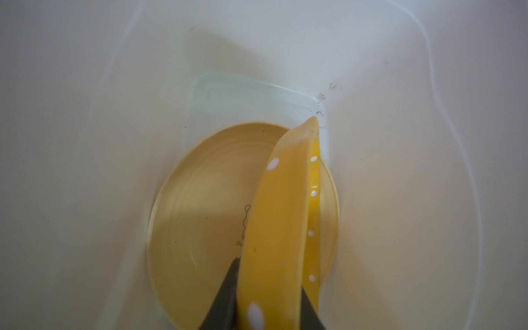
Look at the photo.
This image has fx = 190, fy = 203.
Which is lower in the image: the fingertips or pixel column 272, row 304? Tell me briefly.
Pixel column 272, row 304 is lower in the image.

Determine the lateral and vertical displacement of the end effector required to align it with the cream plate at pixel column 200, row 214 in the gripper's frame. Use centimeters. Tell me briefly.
Shift 5.9 centimeters left and 3.4 centimeters down.

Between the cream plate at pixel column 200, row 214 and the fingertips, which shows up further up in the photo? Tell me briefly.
The cream plate at pixel column 200, row 214 is further up in the photo.

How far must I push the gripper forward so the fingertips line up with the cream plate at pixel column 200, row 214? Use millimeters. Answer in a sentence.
To be level with the cream plate at pixel column 200, row 214, the gripper must still advance 75 millimeters.

